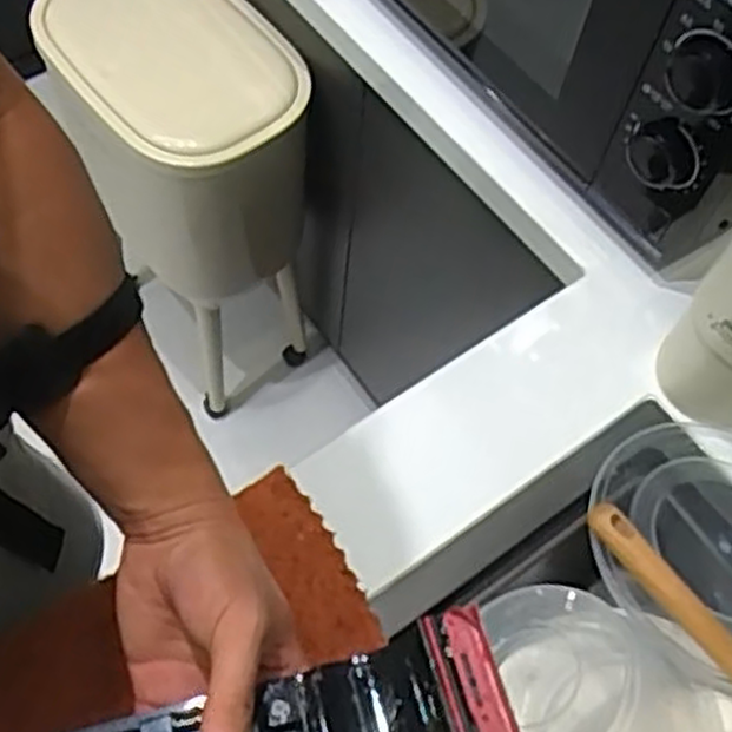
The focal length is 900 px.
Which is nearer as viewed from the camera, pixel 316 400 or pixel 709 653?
pixel 709 653

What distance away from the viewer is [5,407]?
1.425ft

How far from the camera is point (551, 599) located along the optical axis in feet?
1.930

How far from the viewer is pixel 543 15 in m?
0.693

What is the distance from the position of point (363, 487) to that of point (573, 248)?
25.4 centimetres

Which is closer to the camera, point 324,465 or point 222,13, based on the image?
point 324,465

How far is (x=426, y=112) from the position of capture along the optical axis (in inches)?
29.76

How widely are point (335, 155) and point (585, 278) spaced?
0.411m

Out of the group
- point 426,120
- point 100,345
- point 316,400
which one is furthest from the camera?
point 316,400

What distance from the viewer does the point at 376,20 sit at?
2.548 feet

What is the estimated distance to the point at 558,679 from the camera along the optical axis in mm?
640

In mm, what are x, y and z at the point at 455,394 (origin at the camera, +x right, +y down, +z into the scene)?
(61, 17, 635)

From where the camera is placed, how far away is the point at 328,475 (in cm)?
60.8

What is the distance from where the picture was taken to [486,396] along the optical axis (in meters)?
0.638

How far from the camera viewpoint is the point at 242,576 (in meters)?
0.436

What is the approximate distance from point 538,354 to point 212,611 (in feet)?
1.089

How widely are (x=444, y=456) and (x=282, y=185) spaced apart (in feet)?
1.929

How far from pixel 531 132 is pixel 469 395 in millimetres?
240

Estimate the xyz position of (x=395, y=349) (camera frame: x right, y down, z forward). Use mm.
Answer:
(38, -26, 1247)

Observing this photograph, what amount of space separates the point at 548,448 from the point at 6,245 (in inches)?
15.36

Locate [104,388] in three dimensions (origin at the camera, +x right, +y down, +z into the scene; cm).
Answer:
(-12.5, 1.0, 42.2)

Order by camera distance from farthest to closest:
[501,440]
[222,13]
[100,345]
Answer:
[222,13], [501,440], [100,345]

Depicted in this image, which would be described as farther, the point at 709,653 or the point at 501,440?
the point at 501,440
